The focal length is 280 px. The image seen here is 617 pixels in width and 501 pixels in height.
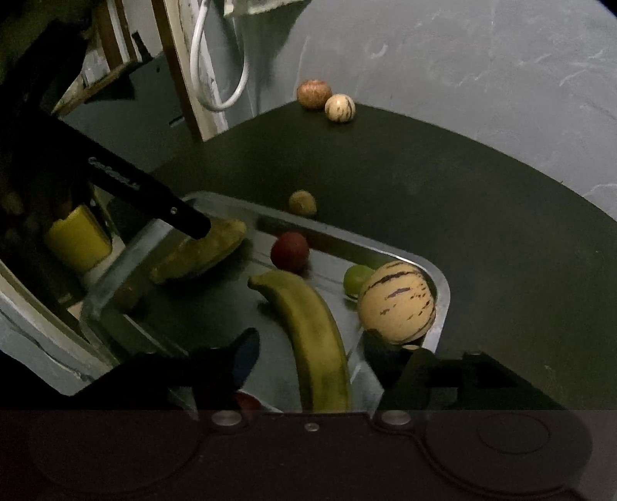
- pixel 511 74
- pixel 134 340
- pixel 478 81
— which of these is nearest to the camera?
pixel 134 340

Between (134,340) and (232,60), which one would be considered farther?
(232,60)

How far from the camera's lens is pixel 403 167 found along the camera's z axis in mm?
340

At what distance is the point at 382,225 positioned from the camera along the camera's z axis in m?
0.276

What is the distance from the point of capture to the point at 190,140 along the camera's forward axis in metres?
1.060

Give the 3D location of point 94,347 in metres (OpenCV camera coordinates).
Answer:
(-0.198, 0.076, 0.201)

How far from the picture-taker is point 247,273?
0.254 meters

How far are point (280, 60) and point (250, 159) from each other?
14.74 inches

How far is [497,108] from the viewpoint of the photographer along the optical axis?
0.325 metres

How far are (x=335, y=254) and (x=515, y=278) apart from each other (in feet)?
0.566

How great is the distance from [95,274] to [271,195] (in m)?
1.569

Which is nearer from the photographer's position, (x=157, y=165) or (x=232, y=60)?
(x=232, y=60)

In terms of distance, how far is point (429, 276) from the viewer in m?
0.214

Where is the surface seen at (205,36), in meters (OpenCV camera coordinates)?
(-0.265, -0.573, 0.523)

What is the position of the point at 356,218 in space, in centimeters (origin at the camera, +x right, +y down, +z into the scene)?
(4.6, -4.5, 28.6)

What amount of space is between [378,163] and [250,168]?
0.553 feet

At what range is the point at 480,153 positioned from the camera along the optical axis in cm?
36.2

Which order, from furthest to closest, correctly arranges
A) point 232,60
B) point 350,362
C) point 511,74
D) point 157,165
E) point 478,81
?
point 157,165
point 232,60
point 478,81
point 511,74
point 350,362

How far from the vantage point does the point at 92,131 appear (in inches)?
27.82

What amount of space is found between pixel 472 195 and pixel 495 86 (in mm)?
202

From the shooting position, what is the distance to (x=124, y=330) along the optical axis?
0.225m

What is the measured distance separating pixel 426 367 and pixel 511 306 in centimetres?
18.0

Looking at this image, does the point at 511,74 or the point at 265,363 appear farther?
the point at 511,74
